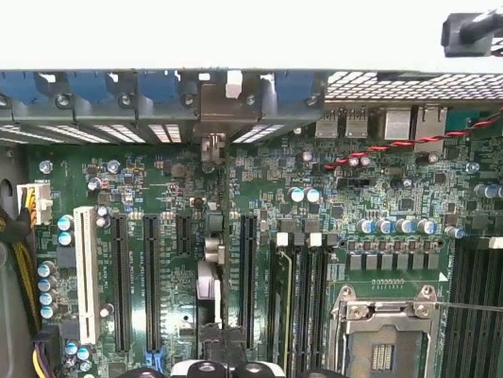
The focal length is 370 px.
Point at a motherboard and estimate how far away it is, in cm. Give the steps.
Position in the image: (164, 248)
Edges: (38, 282), (457, 268)
Span in the image = sqrt((457 - 38)^2 + (282 - 268)^2) = 419 px
Actual span ≈ 27.5 cm
Distance from the camera = focal length * actual span / span in the image = 370 * 27.5 / 419 = 24.3 cm
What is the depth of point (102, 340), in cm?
24.7
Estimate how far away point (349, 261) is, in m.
0.240
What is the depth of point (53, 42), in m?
0.079
